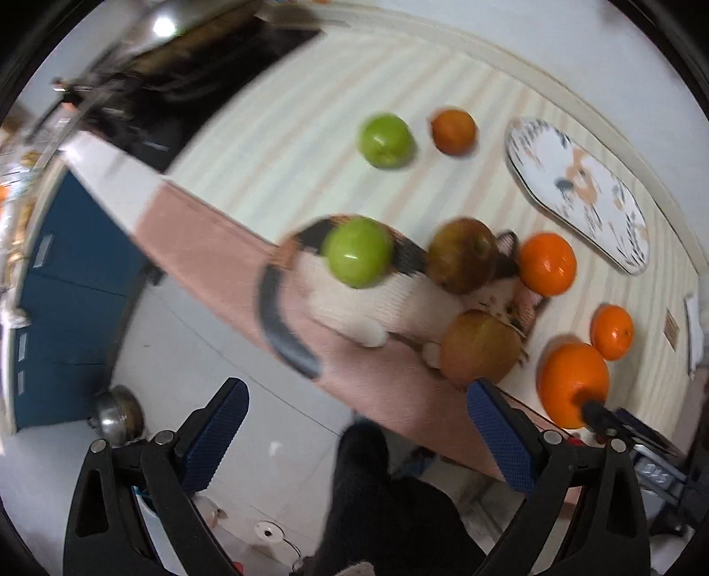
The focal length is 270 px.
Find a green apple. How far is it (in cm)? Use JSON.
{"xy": [358, 251], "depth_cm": 17.2}
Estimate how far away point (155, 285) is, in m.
1.038
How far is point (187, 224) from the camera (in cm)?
23.0
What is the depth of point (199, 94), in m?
0.266
